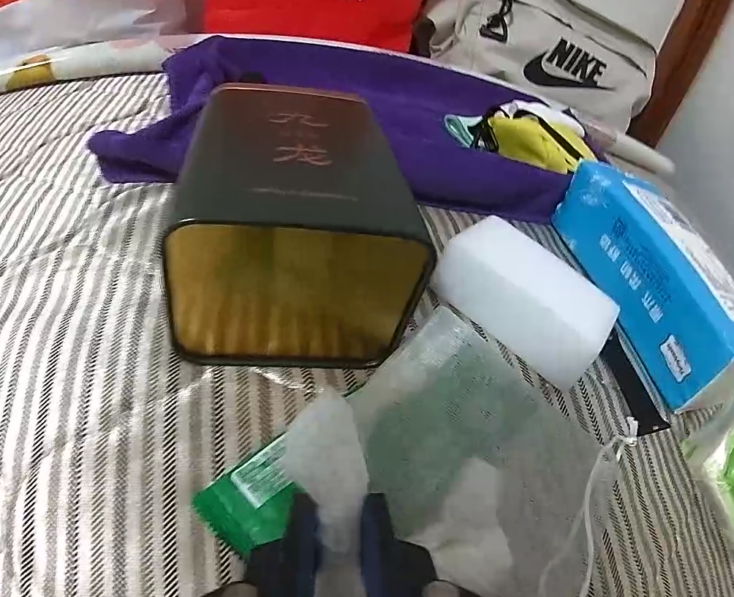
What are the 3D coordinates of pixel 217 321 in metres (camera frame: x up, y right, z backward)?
(-0.006, -0.048, -0.138)

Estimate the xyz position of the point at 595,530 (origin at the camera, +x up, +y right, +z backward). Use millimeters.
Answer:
(-85, 93, -143)

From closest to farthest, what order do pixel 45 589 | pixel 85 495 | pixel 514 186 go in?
pixel 45 589
pixel 85 495
pixel 514 186

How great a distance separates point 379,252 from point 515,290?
7.9cm

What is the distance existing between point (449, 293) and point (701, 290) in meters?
0.137

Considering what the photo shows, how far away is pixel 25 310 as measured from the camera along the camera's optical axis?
14.9 cm

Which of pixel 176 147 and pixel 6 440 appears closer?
pixel 6 440

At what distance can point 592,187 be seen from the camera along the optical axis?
0.824 feet

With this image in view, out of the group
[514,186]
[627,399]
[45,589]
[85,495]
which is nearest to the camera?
[45,589]

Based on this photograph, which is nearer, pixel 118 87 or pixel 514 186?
pixel 514 186

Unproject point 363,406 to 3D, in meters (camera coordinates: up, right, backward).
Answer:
(-0.037, -0.001, -0.152)

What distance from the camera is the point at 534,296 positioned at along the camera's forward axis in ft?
0.584

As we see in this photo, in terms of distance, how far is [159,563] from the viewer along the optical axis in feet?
0.332

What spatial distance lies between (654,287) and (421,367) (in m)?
0.146

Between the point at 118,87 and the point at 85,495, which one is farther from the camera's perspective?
the point at 118,87

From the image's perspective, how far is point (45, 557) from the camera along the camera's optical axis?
9.0cm

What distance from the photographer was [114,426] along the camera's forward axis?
0.126 metres

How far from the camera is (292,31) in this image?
419 millimetres

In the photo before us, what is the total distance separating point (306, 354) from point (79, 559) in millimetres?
103

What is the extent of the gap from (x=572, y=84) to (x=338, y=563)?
56.6 cm

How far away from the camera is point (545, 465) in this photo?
0.515 ft

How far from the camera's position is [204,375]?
0.148 m

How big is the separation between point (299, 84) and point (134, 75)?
157 mm
